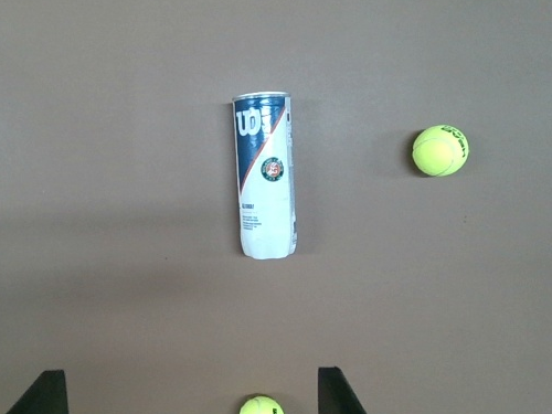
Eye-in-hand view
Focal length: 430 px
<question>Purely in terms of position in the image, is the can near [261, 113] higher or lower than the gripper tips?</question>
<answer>higher</answer>
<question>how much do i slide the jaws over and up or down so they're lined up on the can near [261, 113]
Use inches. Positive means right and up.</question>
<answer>[2, 6]</answer>
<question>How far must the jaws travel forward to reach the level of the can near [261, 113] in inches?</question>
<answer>15</answer>
